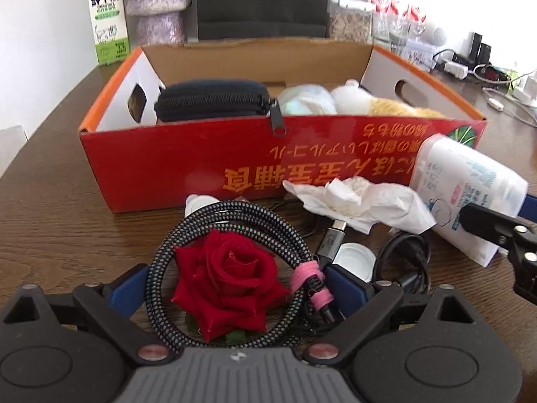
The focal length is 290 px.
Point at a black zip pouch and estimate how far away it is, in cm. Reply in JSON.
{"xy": [211, 101], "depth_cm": 15.8}
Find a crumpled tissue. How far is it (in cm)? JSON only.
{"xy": [358, 200], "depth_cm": 17.2}
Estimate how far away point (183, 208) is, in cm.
20.8
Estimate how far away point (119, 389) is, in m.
0.04
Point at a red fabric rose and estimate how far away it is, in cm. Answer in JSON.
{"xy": [230, 278], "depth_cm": 12.6}
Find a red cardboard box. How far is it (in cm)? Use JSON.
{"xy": [172, 165], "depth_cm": 17.6}
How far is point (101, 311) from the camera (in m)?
0.07
